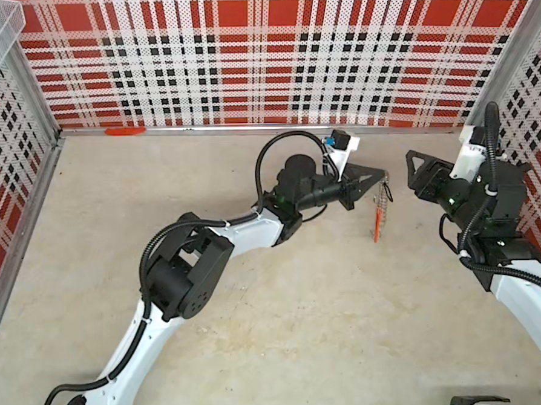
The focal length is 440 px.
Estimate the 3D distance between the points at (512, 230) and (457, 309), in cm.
34.5
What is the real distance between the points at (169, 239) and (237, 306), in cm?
34.0
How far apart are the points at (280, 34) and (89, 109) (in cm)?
56.8
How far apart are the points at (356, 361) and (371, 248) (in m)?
0.252
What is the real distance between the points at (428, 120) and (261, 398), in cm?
87.9
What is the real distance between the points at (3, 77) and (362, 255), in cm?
94.1
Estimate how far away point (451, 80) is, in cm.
117.0
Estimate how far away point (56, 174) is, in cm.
116.7
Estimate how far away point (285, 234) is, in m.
0.810
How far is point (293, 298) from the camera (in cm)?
93.2
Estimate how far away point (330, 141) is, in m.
0.835
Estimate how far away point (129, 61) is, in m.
1.128
